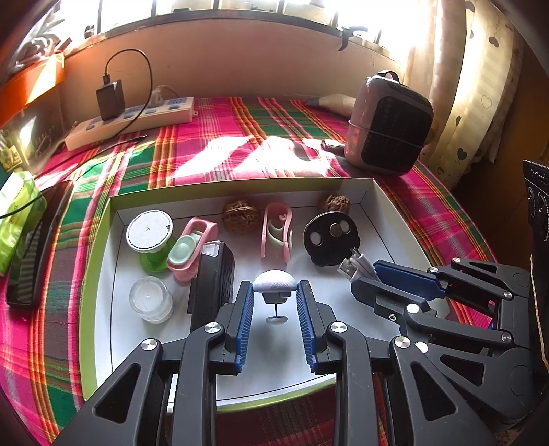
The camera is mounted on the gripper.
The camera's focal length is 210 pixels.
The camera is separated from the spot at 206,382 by 5.1 cm.
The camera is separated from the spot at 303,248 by 16.7 cm.
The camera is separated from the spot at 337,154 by 27.6 cm.
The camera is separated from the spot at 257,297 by 13.8 cm.
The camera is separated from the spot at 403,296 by 10.1 cm.
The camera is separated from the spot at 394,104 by 18.1 cm.
